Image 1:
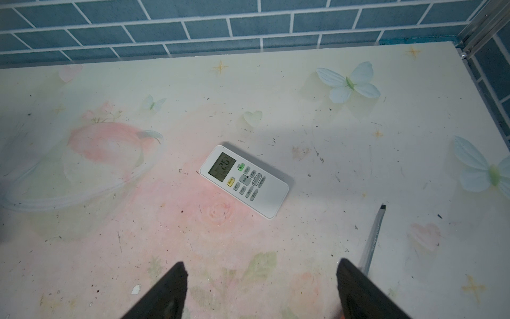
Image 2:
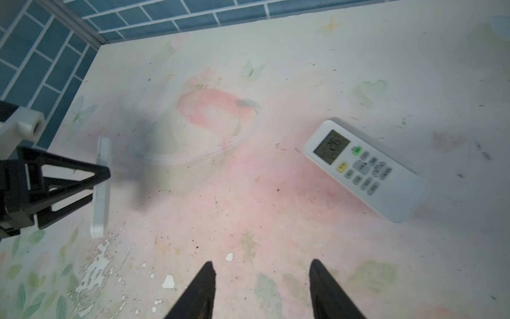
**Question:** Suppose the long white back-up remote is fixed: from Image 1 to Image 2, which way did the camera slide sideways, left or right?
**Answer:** left

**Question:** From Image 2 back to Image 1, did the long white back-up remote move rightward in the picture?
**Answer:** no

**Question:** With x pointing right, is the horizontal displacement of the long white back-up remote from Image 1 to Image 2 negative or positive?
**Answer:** positive

